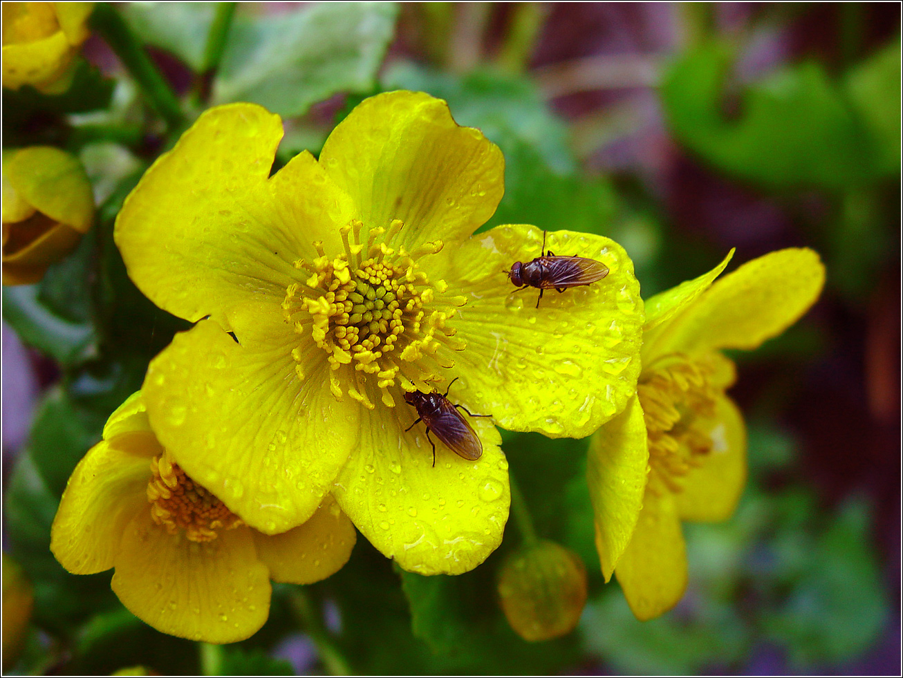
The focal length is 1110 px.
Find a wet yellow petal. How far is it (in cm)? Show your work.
Location: (224, 215)
Endpoints: (141, 289), (309, 155)
Size in the image = √((309 - 141)² + (289 - 155)²) = 215 px
Physical size ≈ 1.5 cm
Depth = focal length · physical size / size in the image = 1110 · 1.5 / 215 = 7.7 cm
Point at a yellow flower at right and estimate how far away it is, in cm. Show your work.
Location: (687, 421)
Endpoints: (625, 595), (760, 256)
Size in the image = √((760 - 625)² + (595 - 256)²) = 365 px
Physical size ≈ 3.1 cm
Depth = focal length · physical size / size in the image = 1110 · 3.1 / 365 = 9.4 cm
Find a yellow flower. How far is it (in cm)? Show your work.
Location: (365, 322)
Endpoints: (126, 200), (585, 434)
Size in the image = √((585 - 126)² + (434 - 200)²) = 515 px
Physical size ≈ 3.9 cm
Depth = focal length · physical size / size in the image = 1110 · 3.9 / 515 = 8.4 cm
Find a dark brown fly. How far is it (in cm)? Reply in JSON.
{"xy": [556, 271], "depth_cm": 8.4}
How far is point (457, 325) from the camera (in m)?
0.090
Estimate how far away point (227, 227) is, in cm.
8.1
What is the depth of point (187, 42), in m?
0.115
